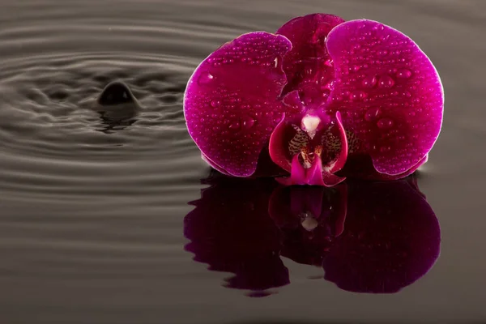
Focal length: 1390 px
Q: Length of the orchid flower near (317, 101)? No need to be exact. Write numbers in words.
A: Ninety millimetres.
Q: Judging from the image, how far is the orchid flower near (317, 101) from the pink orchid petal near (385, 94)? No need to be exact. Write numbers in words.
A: Twenty-four millimetres.
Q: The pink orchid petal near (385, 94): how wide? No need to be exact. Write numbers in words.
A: Forty millimetres.
